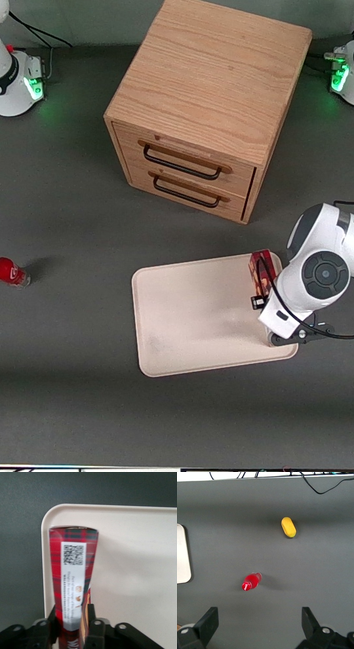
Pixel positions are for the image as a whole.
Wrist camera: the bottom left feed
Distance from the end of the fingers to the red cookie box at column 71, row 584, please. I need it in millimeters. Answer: 58 millimeters
